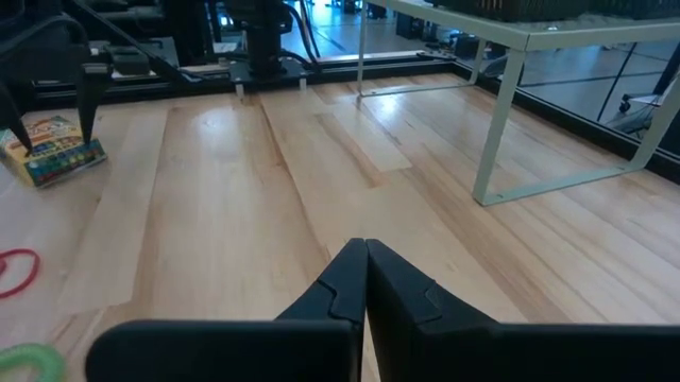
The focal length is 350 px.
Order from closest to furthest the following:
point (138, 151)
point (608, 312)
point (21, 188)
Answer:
1. point (608, 312)
2. point (21, 188)
3. point (138, 151)

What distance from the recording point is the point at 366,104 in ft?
1.778

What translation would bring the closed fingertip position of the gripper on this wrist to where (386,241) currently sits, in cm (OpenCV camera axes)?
(3.0, 2.1, 17.7)

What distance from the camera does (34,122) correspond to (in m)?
0.472

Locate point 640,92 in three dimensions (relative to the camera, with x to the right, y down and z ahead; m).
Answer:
(2.667, -0.893, 2.993)

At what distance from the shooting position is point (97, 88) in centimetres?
33.7

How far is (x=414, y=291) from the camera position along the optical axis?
70mm

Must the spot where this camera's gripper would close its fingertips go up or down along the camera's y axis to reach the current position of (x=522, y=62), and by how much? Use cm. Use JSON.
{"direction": "up", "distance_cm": 11.8}

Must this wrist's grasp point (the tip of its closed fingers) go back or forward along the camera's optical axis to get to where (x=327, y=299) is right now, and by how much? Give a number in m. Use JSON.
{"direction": "back", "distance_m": 0.043}

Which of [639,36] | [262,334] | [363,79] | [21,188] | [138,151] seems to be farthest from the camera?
[363,79]

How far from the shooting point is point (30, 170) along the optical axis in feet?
1.101

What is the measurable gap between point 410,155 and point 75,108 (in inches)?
19.63

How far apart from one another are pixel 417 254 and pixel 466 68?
0.511m

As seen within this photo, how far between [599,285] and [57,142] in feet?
1.701

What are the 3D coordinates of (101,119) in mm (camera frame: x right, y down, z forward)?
(-332, -106, 481)

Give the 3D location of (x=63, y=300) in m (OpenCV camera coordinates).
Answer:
(-0.187, 0.073, 0.232)

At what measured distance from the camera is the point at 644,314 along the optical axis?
0.229 meters

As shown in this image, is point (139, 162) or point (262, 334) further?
point (139, 162)

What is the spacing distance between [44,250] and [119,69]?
18.5 centimetres

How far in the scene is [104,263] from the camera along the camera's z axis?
26.1 cm

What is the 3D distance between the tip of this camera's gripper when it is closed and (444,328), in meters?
0.054

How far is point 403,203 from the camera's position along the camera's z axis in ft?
1.080

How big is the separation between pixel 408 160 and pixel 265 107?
0.247m

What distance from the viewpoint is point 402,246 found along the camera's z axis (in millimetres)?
281

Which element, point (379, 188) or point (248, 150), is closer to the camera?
point (379, 188)

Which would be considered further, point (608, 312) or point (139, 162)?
point (139, 162)

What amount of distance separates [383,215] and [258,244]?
0.113 m
